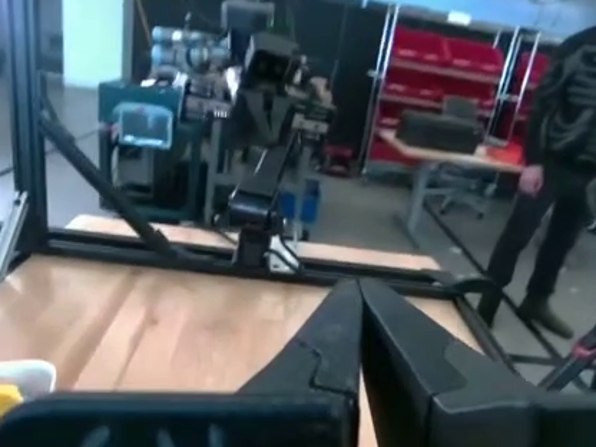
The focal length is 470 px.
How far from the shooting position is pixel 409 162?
373.6cm

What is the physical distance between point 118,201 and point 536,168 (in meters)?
1.80

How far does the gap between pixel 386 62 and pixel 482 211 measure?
1415 mm

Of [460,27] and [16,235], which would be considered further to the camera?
[460,27]

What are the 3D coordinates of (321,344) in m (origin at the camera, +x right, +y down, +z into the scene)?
(0.004, 0.018, 0.071)

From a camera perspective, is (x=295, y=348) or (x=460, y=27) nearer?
(x=295, y=348)

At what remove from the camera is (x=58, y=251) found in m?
0.77

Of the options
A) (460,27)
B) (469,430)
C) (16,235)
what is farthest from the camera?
(460,27)

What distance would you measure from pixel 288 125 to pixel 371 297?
1.575 ft

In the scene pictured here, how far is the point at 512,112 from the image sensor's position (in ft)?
11.79

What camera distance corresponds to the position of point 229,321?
2.184 feet

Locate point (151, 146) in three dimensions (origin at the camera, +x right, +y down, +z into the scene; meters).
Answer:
(-0.823, -0.431, 2.621)

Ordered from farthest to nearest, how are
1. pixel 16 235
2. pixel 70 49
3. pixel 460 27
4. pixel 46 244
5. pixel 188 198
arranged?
pixel 70 49 > pixel 460 27 > pixel 188 198 > pixel 46 244 > pixel 16 235

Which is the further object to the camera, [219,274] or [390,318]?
[219,274]

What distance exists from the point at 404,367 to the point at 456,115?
3.44 m

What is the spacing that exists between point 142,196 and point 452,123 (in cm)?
193.0

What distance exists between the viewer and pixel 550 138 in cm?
191.3

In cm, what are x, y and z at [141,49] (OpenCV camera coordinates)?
(-119.8, -133.1, 355.1)

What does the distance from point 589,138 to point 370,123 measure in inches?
76.46

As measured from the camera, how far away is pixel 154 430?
3.6cm

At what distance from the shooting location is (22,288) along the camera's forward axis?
0.67 m

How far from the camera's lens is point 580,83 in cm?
181.9

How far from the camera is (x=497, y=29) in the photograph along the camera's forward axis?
11.431ft
